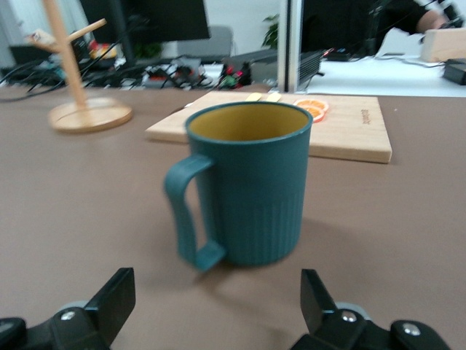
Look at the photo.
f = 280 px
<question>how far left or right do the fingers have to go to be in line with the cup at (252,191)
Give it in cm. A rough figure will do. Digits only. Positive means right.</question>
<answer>2</answer>
